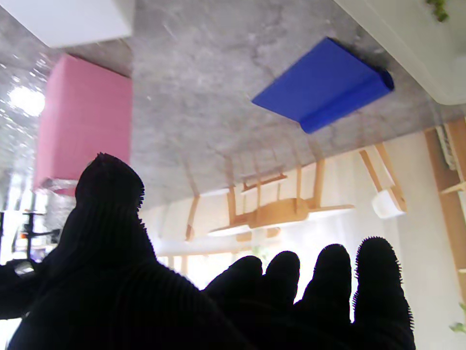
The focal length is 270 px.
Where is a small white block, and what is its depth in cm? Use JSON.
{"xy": [66, 20], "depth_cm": 14.8}
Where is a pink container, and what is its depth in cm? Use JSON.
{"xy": [86, 116], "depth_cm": 21.1}
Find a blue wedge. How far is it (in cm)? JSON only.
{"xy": [328, 84], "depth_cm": 27.5}
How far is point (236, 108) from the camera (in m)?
0.324
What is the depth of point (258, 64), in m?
0.248
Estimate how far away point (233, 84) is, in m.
0.274
